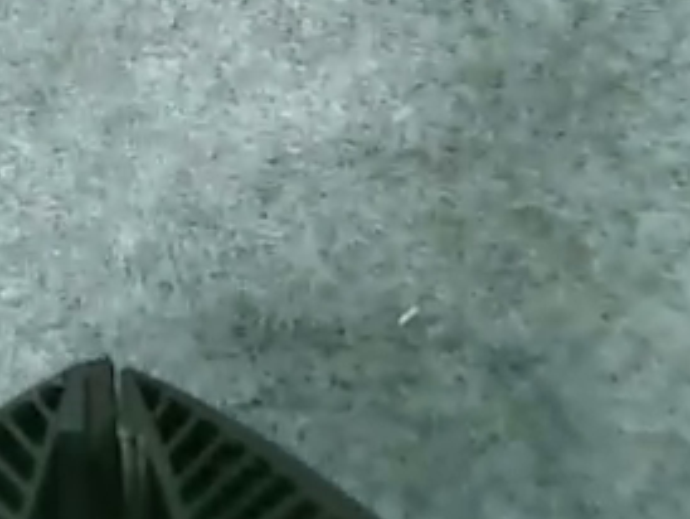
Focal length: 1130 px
> Say the depth of pixel column 134, row 79. Report lengths in millimetres. Number only.
181
> dist pixel column 384, row 477 to pixel column 585, row 172 (millimetres)? Number only.
55
> What depth would a depth sensor at the camera report for pixel column 381, row 280 (millimetres)? Number only.
172
> What distance separates pixel column 585, row 172 from the camera (millimetres)? Number only.
177
> Is pixel column 444, row 432 less than 390 millimeters out from the lens?
Yes.
> Can you tell how far pixel column 678, row 404 is from the camera (millimetres)? Number only.
167
> What's the camera depth reading for pixel column 384, row 477 (millimetres)? Number only.
164
> Please report the distance between the lens and pixel column 572, row 210. Report lengths in millimetres. Number only.
175
